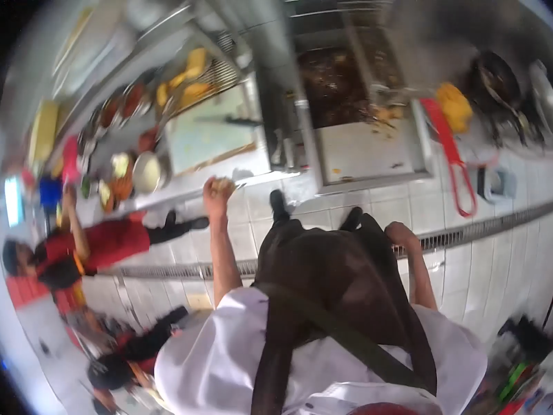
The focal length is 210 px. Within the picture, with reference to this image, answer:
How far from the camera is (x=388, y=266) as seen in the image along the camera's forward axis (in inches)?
13.57

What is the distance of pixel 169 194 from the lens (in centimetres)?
81.9

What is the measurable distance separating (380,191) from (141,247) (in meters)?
1.767

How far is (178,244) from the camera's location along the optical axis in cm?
179.0

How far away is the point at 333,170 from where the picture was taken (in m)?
0.695

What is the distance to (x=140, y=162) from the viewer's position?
0.774m

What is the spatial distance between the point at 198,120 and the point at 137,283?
2.409 meters

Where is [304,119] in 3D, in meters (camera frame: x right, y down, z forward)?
(0.083, -0.274, 0.620)

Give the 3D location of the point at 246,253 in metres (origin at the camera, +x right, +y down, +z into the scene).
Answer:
(-0.249, 0.369, 1.680)

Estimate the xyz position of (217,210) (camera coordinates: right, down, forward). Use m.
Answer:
(-0.152, 0.006, 0.535)

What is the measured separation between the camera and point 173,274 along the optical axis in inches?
78.66

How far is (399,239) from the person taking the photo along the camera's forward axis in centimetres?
48.5

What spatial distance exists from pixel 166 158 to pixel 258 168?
1.318 feet

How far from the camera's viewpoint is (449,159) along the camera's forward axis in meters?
0.261

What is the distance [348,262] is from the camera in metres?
0.325

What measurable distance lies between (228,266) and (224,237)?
0.074 meters
